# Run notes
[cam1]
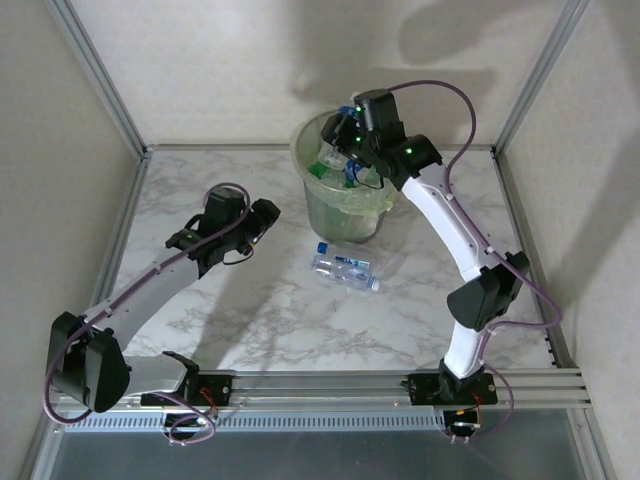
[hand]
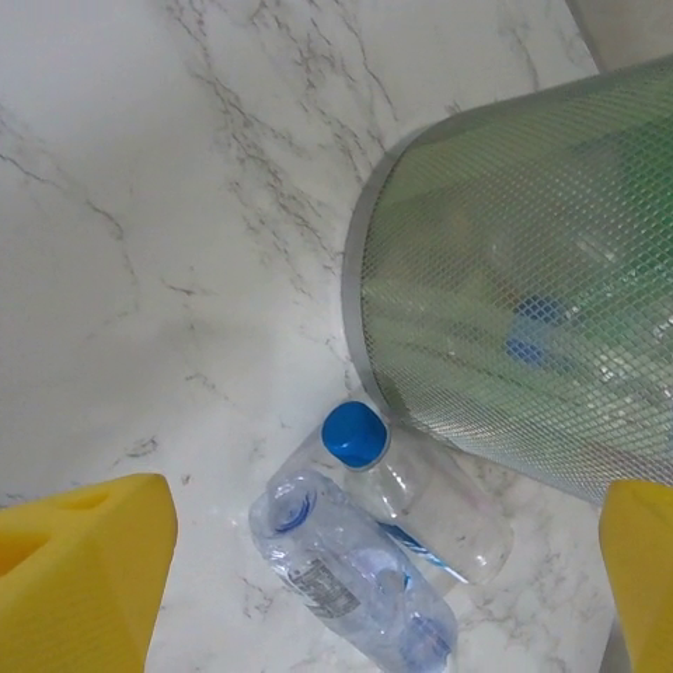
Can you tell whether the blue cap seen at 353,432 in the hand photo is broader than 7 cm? no
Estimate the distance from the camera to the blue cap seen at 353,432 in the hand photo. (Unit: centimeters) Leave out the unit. 27.6
